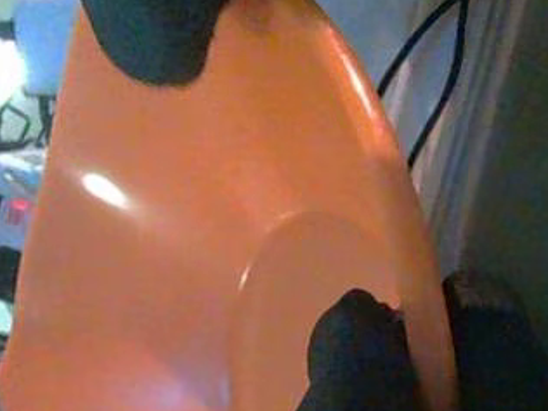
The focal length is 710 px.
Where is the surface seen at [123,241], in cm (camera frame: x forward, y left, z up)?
(22.7, 4.7, -1.2)

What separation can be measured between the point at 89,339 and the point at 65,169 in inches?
2.19

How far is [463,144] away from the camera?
0.41m

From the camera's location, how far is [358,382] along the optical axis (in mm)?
68

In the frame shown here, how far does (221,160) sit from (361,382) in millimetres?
133

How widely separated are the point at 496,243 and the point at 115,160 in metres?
0.24

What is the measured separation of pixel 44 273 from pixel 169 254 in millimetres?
44

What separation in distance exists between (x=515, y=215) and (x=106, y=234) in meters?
0.24

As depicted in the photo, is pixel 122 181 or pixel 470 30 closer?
pixel 122 181

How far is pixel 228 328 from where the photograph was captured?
214mm

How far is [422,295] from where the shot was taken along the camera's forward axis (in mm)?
76

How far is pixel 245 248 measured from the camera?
0.666ft

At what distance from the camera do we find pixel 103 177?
0.22 metres

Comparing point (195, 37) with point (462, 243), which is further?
point (462, 243)

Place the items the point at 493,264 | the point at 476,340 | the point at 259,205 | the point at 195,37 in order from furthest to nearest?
the point at 493,264 > the point at 259,205 > the point at 195,37 > the point at 476,340

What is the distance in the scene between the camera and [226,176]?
0.647 feet

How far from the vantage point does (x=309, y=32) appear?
97 mm

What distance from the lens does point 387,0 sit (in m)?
0.47

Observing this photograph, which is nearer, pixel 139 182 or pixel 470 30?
pixel 139 182

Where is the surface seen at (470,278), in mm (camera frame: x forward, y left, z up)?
(83, -24, -9)

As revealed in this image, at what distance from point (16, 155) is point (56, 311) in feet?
1.06

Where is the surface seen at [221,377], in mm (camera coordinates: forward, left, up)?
(218, 16, -54)

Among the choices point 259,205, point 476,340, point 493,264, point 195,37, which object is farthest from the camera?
point 493,264
